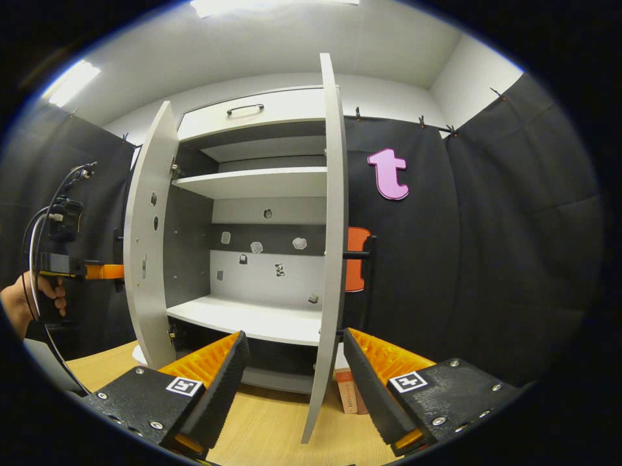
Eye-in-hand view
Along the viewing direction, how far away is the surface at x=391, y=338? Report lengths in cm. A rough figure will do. Estimated at 77 cm.
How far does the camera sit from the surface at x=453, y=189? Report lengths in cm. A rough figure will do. About 82 cm.
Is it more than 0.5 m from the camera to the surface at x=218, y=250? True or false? True.
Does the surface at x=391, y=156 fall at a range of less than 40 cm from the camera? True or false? False.
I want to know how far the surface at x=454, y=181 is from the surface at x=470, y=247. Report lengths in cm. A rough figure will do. approx 37 cm
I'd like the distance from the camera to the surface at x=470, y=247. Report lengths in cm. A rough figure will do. Around 74 cm.
